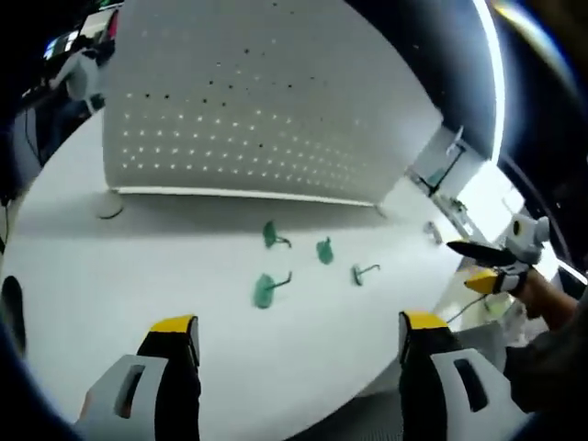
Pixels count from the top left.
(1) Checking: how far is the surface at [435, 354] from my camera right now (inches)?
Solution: 2.2 in
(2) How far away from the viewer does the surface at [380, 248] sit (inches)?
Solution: 17.3 in
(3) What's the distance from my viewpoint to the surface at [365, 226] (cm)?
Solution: 47.6 cm
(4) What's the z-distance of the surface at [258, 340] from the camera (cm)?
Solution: 18.2 cm
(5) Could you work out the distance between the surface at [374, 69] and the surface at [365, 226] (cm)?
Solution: 36.4 cm
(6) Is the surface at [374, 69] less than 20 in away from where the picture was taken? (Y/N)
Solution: Y
